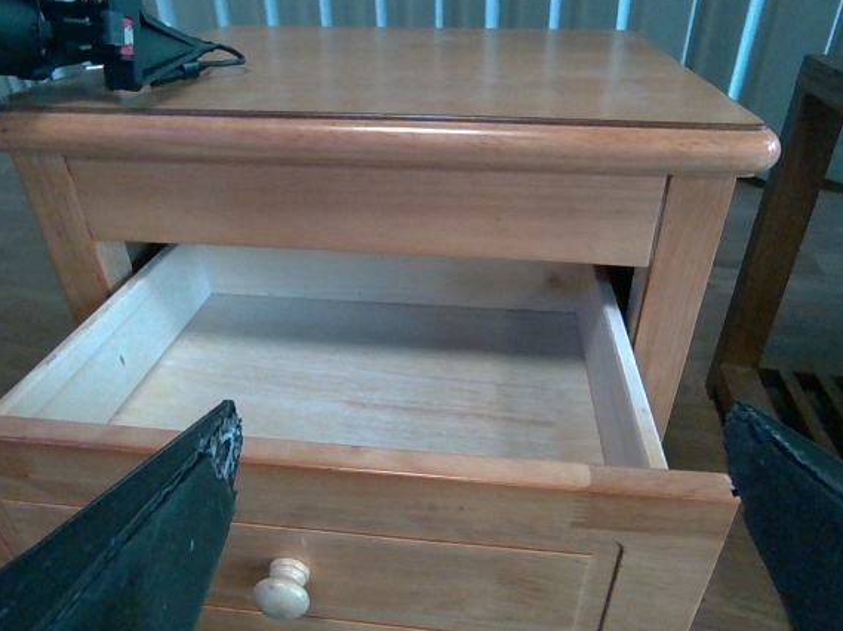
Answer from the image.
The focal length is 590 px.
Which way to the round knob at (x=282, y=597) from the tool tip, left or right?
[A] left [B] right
A
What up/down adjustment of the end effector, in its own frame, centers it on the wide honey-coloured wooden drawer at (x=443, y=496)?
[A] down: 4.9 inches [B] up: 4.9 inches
A
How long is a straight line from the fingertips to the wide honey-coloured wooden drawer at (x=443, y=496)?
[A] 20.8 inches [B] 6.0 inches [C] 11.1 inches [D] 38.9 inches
B
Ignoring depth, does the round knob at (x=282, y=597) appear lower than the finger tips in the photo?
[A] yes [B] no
A
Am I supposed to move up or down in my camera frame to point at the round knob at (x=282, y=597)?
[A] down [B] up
A
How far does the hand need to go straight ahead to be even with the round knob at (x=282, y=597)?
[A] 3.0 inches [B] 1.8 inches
A
